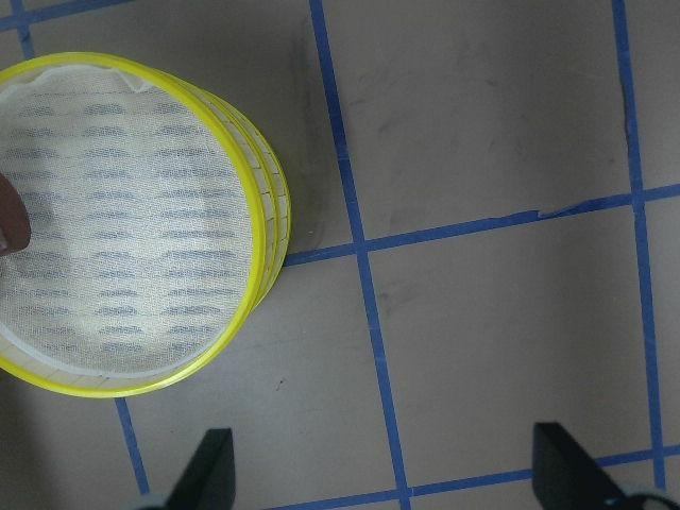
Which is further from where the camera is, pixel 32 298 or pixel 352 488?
pixel 352 488

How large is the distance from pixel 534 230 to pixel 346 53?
0.21 m

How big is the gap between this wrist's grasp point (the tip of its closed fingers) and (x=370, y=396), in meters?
0.30

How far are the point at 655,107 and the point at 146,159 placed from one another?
39.6 cm

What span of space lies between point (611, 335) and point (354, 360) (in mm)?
229

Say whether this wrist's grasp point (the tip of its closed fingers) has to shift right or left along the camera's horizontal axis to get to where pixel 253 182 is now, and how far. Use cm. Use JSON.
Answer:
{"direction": "left", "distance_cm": 6.8}

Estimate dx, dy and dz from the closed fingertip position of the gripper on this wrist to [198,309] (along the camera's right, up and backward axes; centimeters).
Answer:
(-11.4, 2.0, -18.3)

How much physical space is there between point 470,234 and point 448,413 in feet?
0.55

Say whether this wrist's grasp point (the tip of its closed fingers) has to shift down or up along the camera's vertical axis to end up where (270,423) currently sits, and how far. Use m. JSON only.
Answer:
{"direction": "down", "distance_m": 0.099}

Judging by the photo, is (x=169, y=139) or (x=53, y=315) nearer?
(x=169, y=139)

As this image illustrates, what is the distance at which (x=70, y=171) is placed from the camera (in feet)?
1.09

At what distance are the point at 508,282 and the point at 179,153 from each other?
28.7 centimetres

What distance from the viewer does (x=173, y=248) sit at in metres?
0.34

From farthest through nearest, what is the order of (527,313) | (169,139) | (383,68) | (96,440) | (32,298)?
1. (96,440)
2. (527,313)
3. (383,68)
4. (32,298)
5. (169,139)

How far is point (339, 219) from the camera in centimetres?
42.2

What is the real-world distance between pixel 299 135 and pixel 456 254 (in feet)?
0.55

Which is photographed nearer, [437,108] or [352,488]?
[437,108]

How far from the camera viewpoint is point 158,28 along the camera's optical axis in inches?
15.68

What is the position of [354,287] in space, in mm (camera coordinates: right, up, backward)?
(7, -31, -432)

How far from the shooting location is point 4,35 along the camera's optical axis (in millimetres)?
402

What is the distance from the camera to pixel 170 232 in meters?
0.34

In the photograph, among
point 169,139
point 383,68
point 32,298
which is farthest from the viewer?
point 383,68

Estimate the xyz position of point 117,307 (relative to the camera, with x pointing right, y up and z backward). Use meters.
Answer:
(-0.162, -0.039, -0.346)

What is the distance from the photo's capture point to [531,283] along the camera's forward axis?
0.43m

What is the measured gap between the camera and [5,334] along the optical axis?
1.115 feet

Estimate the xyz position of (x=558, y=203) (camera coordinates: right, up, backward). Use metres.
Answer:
(0.179, 0.041, -0.415)

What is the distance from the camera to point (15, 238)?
32.0 centimetres
